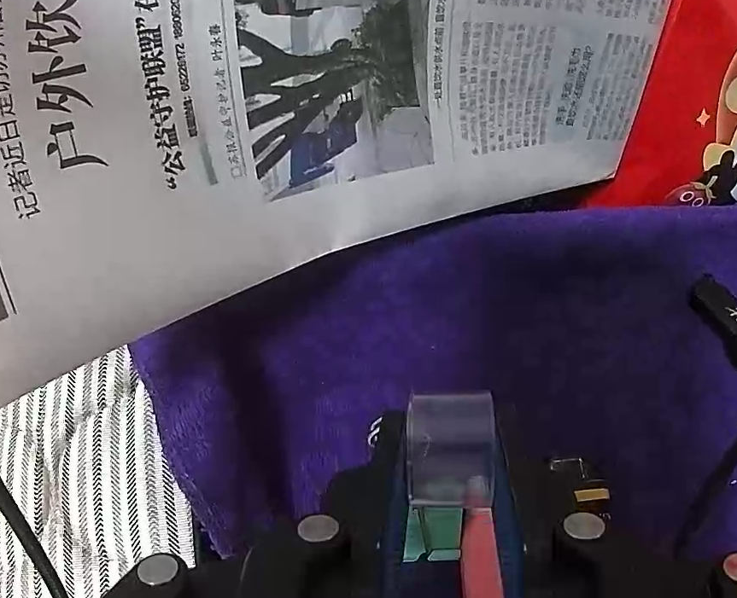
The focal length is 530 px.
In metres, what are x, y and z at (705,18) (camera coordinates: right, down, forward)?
(0.125, -0.110, 0.148)

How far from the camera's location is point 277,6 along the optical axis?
0.424 ft

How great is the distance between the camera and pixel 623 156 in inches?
8.04

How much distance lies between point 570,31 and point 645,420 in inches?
5.95

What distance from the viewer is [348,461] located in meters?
0.18

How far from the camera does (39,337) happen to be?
0.327 feet

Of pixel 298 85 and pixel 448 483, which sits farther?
pixel 298 85

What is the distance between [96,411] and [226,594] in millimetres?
152

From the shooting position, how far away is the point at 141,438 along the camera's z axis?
0.19 m

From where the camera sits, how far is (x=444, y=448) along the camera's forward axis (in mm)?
110

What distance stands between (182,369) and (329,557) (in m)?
0.11

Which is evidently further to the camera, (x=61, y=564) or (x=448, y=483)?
(x=61, y=564)

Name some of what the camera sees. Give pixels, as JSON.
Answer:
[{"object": "clear tape roll", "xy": [449, 447]}]

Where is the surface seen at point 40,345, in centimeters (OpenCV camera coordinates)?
(-7.4, 1.0, 10.0)

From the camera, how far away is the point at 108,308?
0.12m

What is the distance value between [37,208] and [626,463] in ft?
0.67

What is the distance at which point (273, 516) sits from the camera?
0.15m

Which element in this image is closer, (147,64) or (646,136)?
(147,64)
